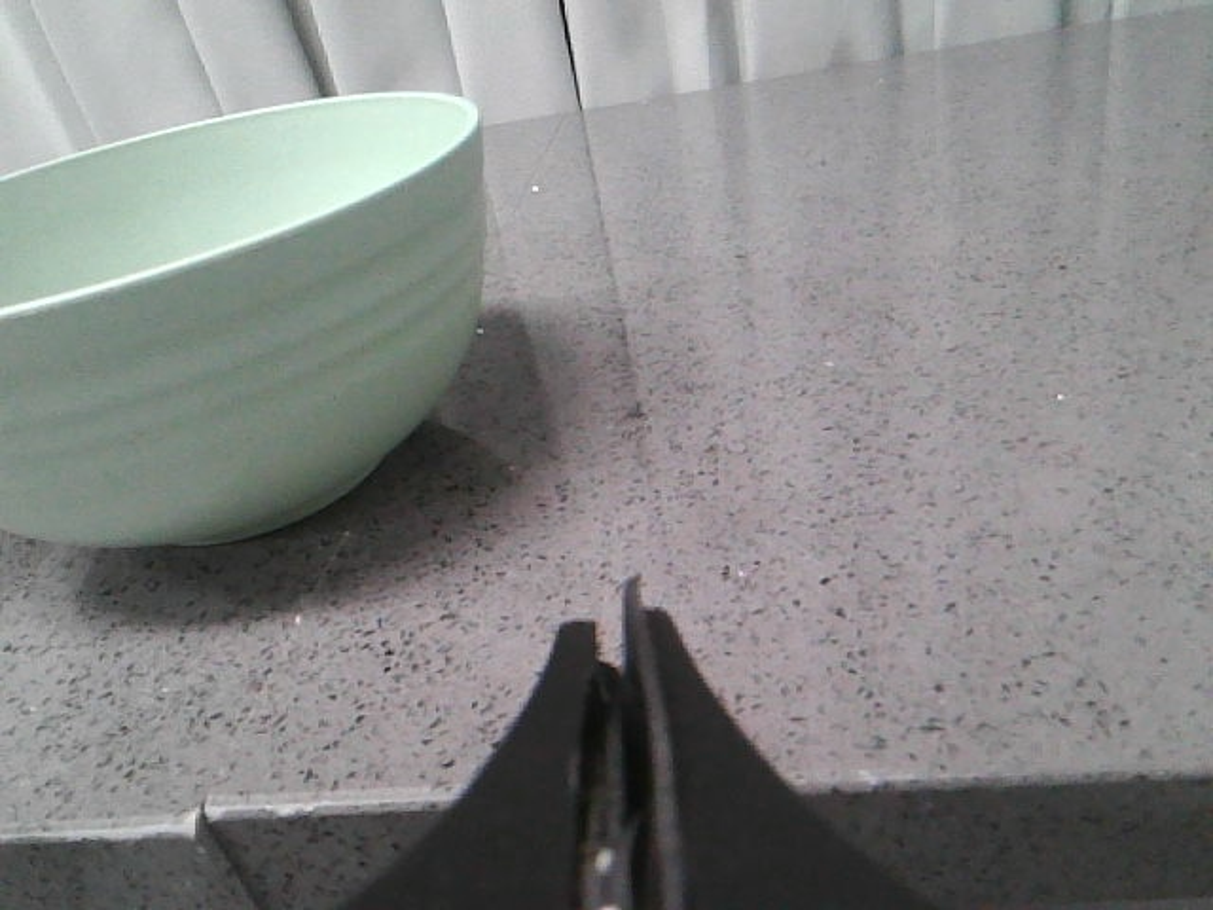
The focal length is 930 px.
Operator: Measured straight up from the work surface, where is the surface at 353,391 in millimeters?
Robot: 54
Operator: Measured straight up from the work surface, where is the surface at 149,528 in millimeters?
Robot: 31
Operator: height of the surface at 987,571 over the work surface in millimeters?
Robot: 0
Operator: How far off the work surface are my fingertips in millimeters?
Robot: 66
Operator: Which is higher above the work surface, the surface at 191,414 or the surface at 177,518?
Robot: surface at 191,414
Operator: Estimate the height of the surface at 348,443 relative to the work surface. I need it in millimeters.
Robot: 36
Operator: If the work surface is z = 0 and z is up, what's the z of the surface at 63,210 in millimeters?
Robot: 83
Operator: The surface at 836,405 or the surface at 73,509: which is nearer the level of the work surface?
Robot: surface at 836,405
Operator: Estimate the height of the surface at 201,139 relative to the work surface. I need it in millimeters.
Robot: 93
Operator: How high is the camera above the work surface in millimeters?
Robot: 152
